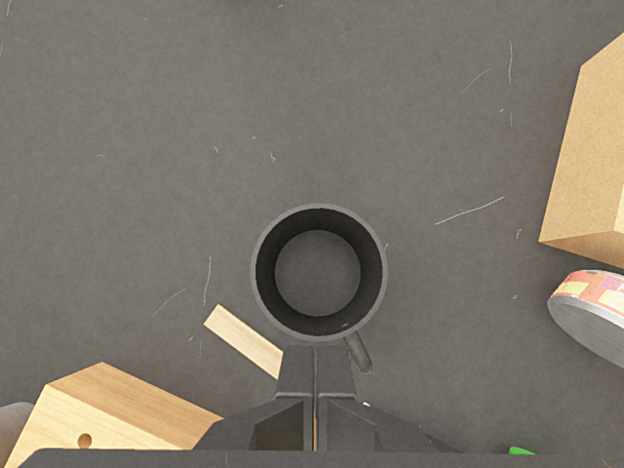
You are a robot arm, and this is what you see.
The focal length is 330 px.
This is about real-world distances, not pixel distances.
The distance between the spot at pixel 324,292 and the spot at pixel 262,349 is 73 mm.
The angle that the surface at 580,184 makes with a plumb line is 0 deg.
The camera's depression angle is 83 deg.
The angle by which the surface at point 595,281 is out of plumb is 20 deg.
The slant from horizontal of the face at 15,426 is 84 deg.
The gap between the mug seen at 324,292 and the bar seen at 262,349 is 33 mm.
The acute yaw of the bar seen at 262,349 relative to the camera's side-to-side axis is 35 deg.
